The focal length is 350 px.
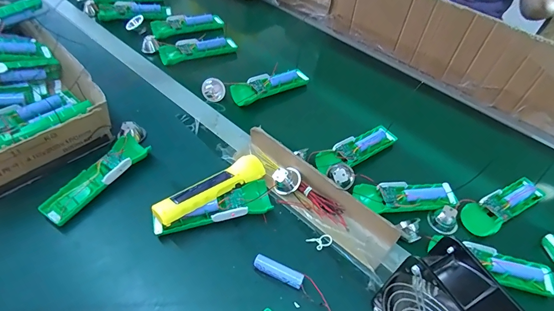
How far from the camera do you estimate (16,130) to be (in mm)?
518

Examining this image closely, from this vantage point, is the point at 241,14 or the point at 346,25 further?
the point at 241,14

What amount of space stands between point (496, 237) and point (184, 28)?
0.874 meters

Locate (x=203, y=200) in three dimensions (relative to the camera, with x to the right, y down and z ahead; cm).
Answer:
(-10.1, 6.1, 47.2)

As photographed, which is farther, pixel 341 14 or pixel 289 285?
pixel 341 14

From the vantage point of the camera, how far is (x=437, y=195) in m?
0.536

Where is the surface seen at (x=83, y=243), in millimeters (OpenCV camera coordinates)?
(-266, 121, 476)

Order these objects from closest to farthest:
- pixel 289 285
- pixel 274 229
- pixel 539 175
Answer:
pixel 289 285 → pixel 274 229 → pixel 539 175

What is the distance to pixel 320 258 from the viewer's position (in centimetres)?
47.3

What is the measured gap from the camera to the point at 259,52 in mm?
1008

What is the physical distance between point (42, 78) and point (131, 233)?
37.7 cm

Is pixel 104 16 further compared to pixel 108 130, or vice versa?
pixel 104 16

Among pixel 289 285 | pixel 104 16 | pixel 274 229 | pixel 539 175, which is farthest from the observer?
pixel 104 16

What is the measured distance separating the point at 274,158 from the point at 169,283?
245mm

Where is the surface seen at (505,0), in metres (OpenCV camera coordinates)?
(0.793, -0.538, 1.198)

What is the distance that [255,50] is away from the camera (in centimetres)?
101.1

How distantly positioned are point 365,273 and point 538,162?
22.17 inches

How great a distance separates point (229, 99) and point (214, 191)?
26.3cm

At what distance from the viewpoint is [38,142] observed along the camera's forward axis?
479mm

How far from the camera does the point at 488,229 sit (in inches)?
20.38

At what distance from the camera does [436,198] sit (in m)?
0.535

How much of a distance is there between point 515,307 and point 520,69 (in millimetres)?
545

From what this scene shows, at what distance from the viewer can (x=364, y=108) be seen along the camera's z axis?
0.942 m
